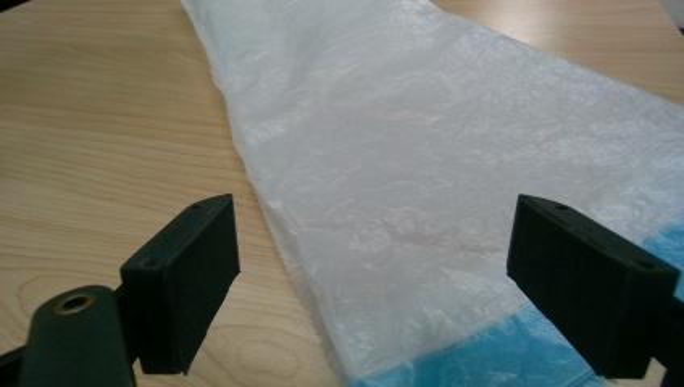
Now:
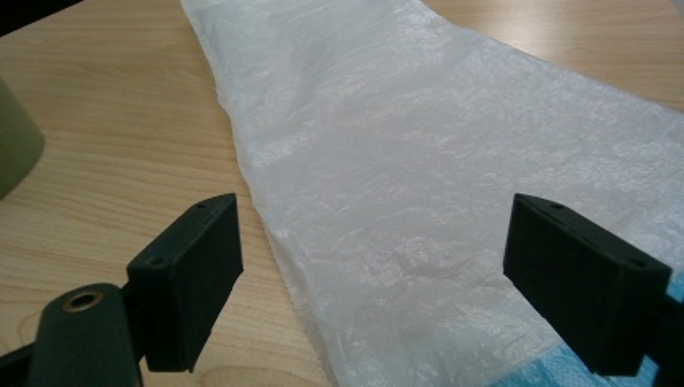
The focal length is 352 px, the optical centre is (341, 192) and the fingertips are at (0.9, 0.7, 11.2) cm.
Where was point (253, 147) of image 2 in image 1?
[248, 125]
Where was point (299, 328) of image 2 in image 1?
[291, 290]
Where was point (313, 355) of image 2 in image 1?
[304, 314]
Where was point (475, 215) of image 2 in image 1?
[460, 188]
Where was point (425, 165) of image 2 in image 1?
[413, 142]
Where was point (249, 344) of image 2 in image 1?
[242, 305]
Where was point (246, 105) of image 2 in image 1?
[240, 86]
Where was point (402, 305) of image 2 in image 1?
[389, 268]
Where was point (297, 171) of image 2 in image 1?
[290, 148]
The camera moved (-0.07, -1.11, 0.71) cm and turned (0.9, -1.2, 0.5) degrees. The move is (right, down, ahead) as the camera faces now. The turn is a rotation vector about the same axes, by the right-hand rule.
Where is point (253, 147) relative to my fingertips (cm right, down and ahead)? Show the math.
Same point in image 1: (248, 125)
Lens distortion: small
With the camera's turn undone = (248, 125) rotated by (-0.9, 1.2, -0.5) degrees = (256, 132)
Disparity in y = 132 - 147 = -15 px
Pixels from centre = 132 - 192 = -60 px
Depth = (focal length * move down - pixels from centre * move ahead) / disparity = (352 * (-1.11) - (-60) * 0.71) / (-15) = (-390.72 - (-42.6)) / (-15) = -348.12 / (-15) = 23.2 cm
Right of the camera = (x - centre x) * depth / focal length = (253 - 341) * 23.2 / 352 = -5.8 cm
Down from the camera = (y - centre y) * depth / focal length = (147 - 192) * 23.2 / 352 = -3.0 cm
From the fingertips = (right, down, depth) - fingertips = (-5.8, -3.0, 23.2) - (0.9, 0.7, 11.2) = (-6.7, -3.7, 12.0) cm
Between the fingers? no
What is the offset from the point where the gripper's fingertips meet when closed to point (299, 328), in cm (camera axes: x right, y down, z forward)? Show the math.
Same point in image 1: (291, 290)
Lens distortion: small
With the camera's turn undone = (291, 290) rotated by (-0.9, 1.2, -0.5) degrees = (299, 296)
Disparity in y = 296 - 328 = -32 px
Pixels from centre = 296 - 192 = 104 px
Depth = (focal length * move down - pixels from centre * move ahead) / disparity = (352 * (-1.11) - 104 * 0.71) / (-32) = (-390.72 - 73.84) / (-32) = -464.56 / (-32) = 14.5 cm
Right of the camera = (x - centre x) * depth / focal length = (299 - 341) * 14.5 / 352 = -1.7 cm
Down from the camera = (y - centre y) * depth / focal length = (328 - 192) * 14.5 / 352 = 5.6 cm
From the fingertips = (right, down, depth) - fingertips = (-1.7, 5.6, 14.5) - (0.9, 0.7, 11.2) = (-2.6, 4.9, 3.3) cm
Between the fingers? no
